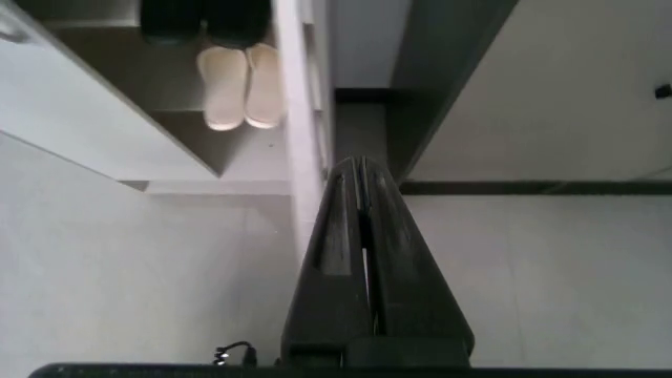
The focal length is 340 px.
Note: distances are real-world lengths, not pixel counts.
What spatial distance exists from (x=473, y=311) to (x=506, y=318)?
0.312 feet

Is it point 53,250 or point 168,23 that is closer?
point 168,23

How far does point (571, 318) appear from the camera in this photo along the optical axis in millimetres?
943

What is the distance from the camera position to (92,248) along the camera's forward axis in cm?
100.0

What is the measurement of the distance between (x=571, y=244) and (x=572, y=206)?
0.113 m

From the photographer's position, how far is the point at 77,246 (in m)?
1.004

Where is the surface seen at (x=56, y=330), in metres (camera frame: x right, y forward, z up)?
(-0.778, 0.965, -0.400)

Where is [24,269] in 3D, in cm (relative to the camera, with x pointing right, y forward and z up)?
(-89.6, 99.9, -23.6)

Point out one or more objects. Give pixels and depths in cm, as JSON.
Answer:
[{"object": "white slippers", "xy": [244, 86], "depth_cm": 66.2}]

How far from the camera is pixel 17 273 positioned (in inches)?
39.24

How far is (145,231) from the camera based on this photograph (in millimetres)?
1002

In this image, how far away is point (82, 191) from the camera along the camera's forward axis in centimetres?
104.2

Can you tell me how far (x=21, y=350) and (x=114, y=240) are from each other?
1.248 feet

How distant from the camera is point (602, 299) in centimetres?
95.5

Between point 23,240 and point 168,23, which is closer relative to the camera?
point 168,23

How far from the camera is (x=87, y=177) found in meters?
1.049

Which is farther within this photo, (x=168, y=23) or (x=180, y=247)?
(x=180, y=247)

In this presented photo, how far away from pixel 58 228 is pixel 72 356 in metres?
0.367
